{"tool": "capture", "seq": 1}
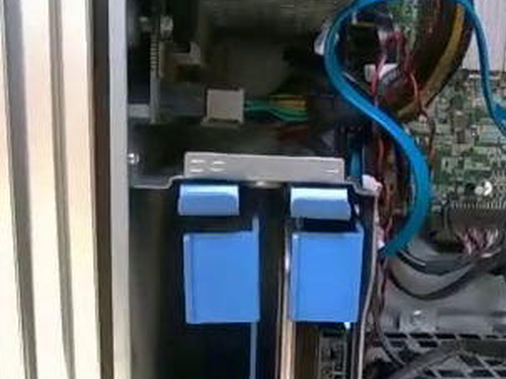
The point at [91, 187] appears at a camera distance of 336 millimeters.
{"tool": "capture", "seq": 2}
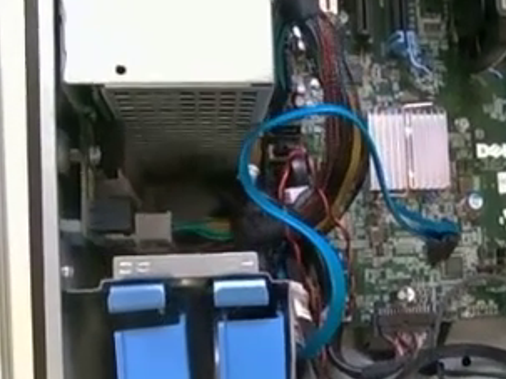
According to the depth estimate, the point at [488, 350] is 351 millimeters from the camera.
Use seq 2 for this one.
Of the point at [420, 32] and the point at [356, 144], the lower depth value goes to the point at [356, 144].
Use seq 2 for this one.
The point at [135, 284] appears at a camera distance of 199 millimeters.
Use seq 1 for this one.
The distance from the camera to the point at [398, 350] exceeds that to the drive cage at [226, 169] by 118 millimeters.
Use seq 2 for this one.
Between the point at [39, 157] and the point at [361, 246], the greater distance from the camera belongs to the point at [361, 246].
